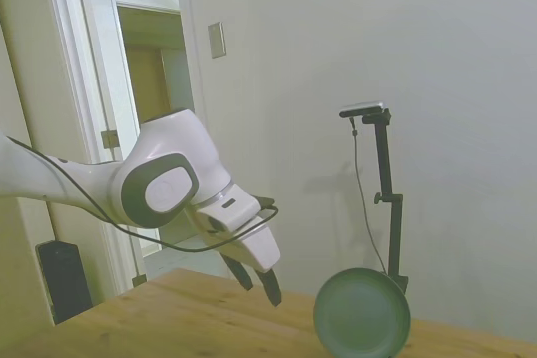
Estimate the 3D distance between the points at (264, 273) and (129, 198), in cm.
24.3
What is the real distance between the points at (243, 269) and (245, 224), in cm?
17.8
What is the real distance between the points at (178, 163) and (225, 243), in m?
0.171
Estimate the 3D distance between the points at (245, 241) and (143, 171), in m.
0.166
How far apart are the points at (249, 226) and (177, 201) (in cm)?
10.8
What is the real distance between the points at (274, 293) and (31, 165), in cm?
40.1
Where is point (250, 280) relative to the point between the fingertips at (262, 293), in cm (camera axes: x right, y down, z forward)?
-2.0, -1.8, 3.1
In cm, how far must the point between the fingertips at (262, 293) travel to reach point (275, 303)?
4.9
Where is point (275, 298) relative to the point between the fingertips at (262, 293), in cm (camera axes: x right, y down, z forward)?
1.8, 0.0, -4.8
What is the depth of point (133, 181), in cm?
48.8
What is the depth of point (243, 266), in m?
0.714
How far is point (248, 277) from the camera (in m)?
0.723
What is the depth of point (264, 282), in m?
0.621
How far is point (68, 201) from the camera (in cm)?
55.6
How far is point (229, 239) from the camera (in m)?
0.610
